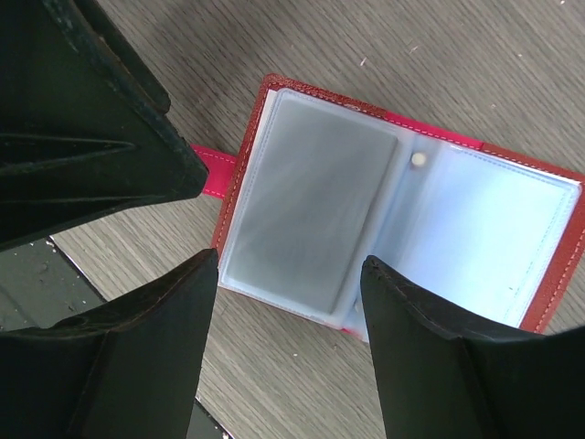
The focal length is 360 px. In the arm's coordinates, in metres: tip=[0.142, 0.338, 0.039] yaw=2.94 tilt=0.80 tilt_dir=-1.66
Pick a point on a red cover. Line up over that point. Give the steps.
Red cover: pixel (569, 251)
Where the gripper would land: (292, 254)
Gap right in the image ≈ 0.124 m
Gap up in the image ≈ 0.004 m
Image right, in the arm's axes = (cos(yaw), sin(yaw)) = (cos(2.94), sin(2.94)) = (-0.980, 0.200)
Image up, in the arm's axes = (-sin(yaw), cos(yaw)) = (-0.200, -0.980)
Move = gap right * image right + gap up * image up = 0.124 * (-0.980, 0.200) + 0.004 * (-0.200, -0.980) = (-0.122, 0.021) m
New position = tip + move = (0.142, 0.338) + (-0.122, 0.021) = (0.020, 0.359) m
Distance to move = sqrt((-0.122)^2 + 0.021^2) = 0.124 m
Lined up before moving (within 0.02 m)? 0.124 >= 0.02, so no
